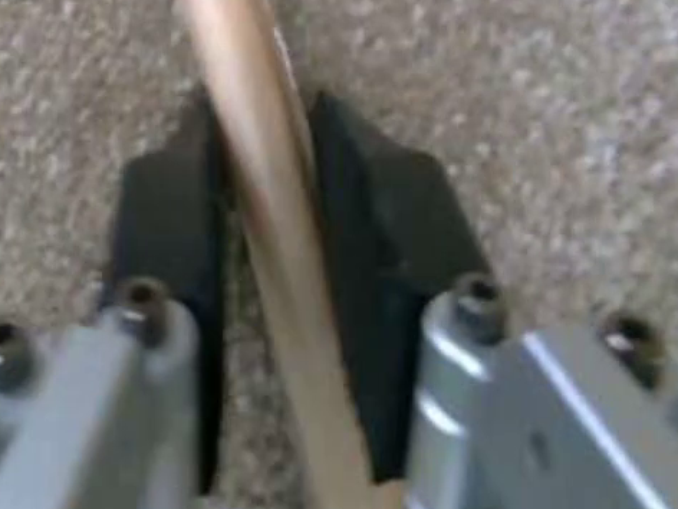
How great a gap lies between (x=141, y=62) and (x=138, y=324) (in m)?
0.06

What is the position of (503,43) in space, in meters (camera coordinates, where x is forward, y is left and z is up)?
(0.125, -0.028, 0.027)

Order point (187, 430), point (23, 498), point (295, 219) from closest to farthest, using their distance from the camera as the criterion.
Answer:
point (23, 498) < point (187, 430) < point (295, 219)

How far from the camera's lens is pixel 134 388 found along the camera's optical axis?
2.82 inches

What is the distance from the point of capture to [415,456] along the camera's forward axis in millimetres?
93

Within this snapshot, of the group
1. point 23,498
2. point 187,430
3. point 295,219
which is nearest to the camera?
point 23,498

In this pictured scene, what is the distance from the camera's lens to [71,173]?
0.12m

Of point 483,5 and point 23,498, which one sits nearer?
point 23,498

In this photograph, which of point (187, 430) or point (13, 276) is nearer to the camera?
point (187, 430)

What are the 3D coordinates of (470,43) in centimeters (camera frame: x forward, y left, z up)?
(12.5, -2.2, 2.7)

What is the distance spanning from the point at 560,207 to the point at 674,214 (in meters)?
0.02

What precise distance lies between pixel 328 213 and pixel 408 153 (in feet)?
0.05

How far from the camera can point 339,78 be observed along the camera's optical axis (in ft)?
0.40

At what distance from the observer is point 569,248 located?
12.0 cm

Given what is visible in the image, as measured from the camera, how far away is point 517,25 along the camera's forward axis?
12.5cm

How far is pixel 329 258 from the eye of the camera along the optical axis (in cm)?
11.3

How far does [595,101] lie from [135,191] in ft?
0.25

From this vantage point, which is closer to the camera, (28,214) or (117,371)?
(117,371)

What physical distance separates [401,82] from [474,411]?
0.174 ft

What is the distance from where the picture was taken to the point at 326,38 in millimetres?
124

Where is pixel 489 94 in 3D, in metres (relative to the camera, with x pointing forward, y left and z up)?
(0.123, -0.025, 0.021)

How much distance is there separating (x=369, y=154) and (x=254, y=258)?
2.5 cm

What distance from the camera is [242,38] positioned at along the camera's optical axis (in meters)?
0.12
